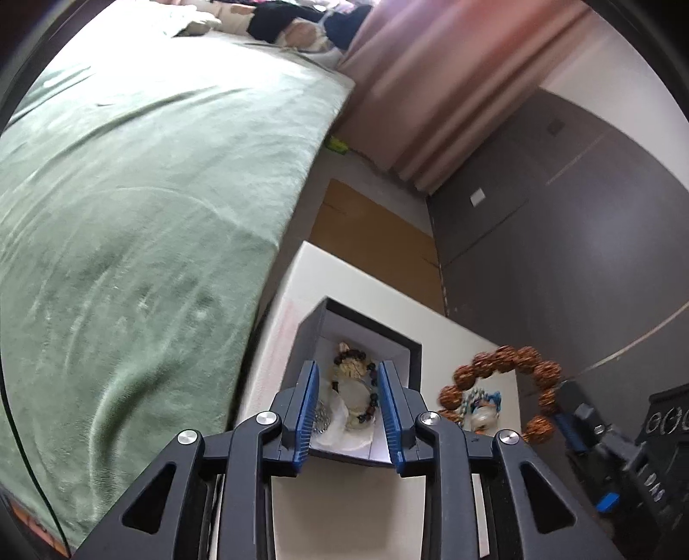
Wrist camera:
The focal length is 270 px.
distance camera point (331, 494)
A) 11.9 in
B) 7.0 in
B
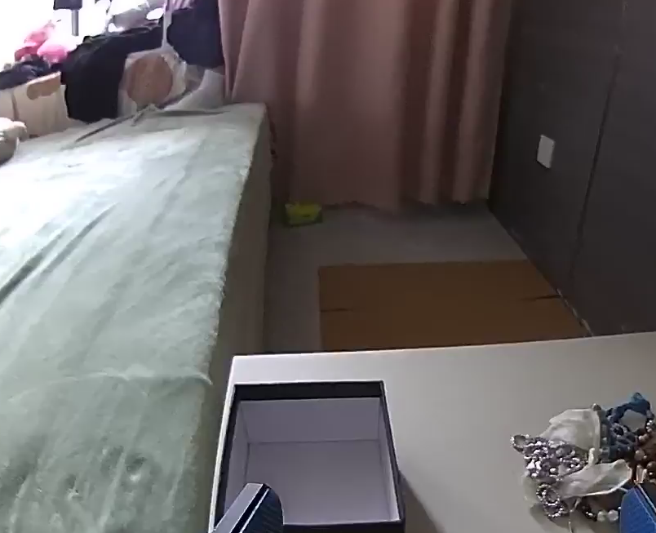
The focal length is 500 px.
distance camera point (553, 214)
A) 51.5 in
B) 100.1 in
A
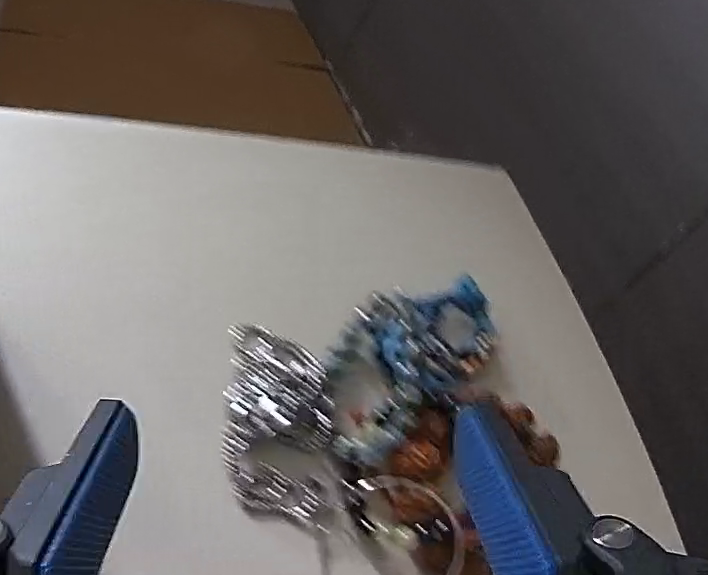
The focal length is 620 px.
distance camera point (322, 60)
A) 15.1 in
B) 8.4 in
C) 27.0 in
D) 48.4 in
D
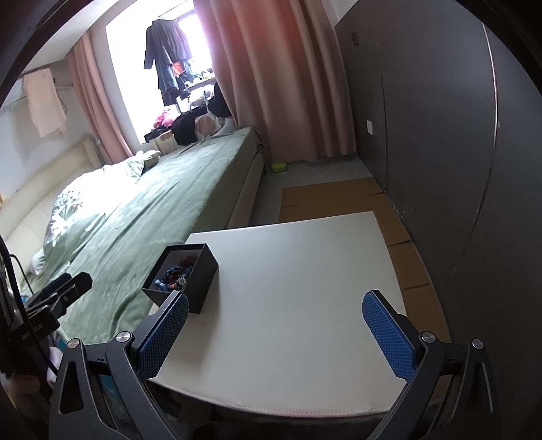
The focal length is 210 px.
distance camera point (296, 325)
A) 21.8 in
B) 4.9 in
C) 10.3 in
C
